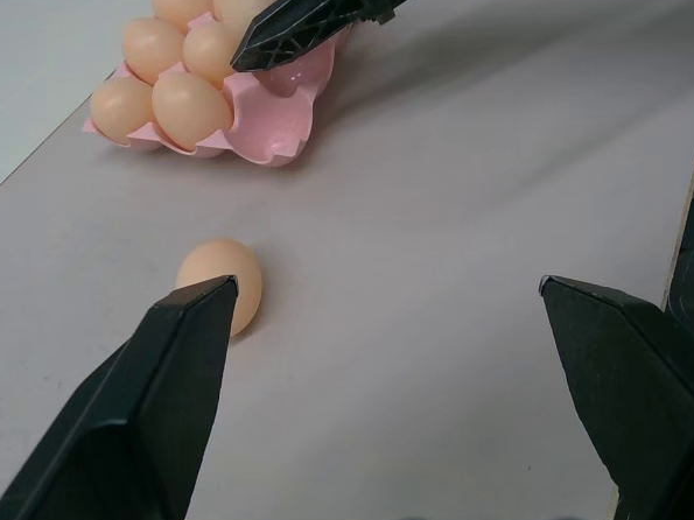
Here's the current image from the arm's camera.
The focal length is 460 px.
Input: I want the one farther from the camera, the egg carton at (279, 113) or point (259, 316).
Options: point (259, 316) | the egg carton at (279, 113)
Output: the egg carton at (279, 113)
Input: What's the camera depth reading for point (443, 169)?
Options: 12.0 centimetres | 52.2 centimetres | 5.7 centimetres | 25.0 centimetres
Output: 25.0 centimetres
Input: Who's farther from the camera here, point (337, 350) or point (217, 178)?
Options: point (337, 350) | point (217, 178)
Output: point (217, 178)
